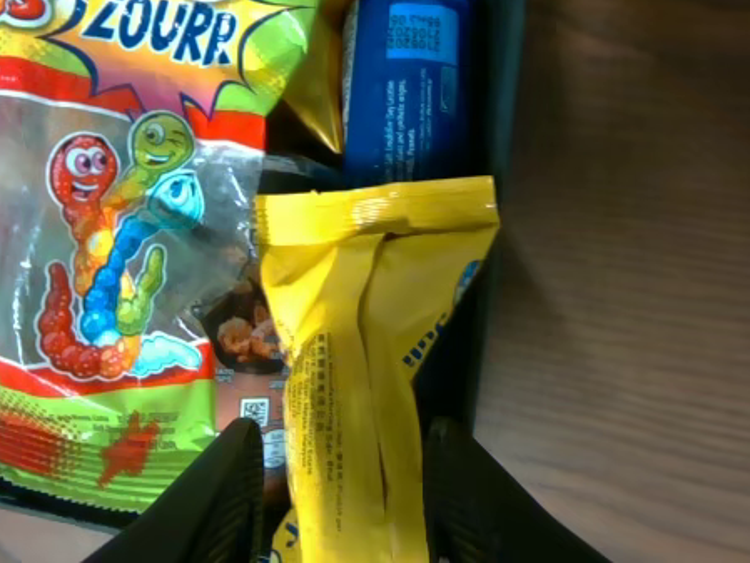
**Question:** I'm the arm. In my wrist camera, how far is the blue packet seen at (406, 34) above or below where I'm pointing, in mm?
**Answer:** Up 65 mm

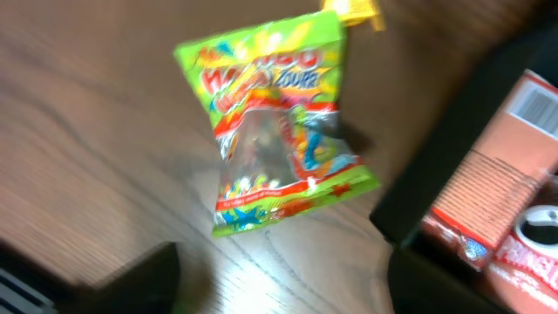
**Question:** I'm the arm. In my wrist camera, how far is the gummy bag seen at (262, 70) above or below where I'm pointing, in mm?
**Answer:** Up 33 mm

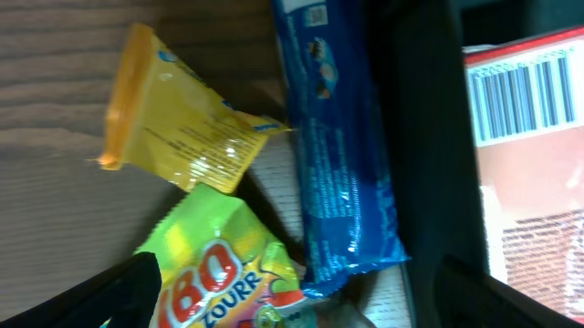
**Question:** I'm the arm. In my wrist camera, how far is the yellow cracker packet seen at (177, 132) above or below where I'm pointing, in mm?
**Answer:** Up 32 mm

